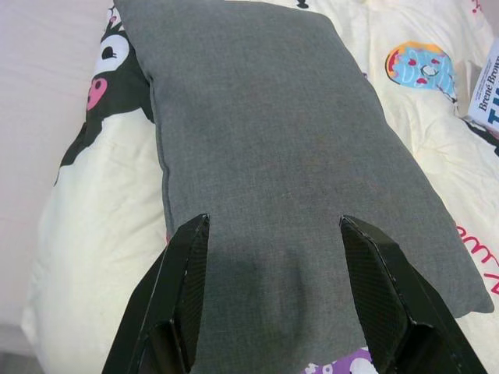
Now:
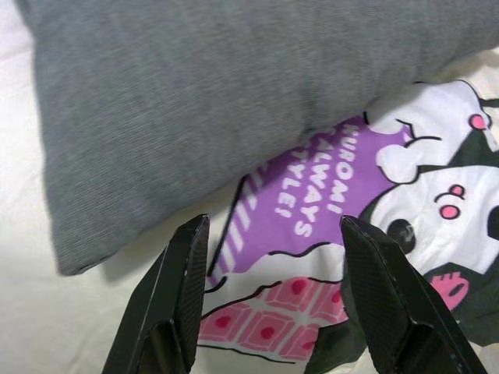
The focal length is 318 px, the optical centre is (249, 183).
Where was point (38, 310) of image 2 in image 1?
out of view
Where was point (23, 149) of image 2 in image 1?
hidden
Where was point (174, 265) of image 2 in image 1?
on the gripper
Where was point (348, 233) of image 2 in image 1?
on the gripper
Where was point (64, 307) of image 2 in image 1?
out of view
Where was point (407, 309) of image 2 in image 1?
on the gripper
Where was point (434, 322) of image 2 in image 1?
on the gripper
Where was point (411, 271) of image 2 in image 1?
on the gripper
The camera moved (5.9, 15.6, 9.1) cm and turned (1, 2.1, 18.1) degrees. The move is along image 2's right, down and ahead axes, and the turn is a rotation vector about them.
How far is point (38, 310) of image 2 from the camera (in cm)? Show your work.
In image 1: out of view, so can't triangulate
Depth by eye ≈ 14.5 cm
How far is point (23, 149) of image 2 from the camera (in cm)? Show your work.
In image 1: hidden, so can't triangulate
Depth by eye ≈ 15.6 cm
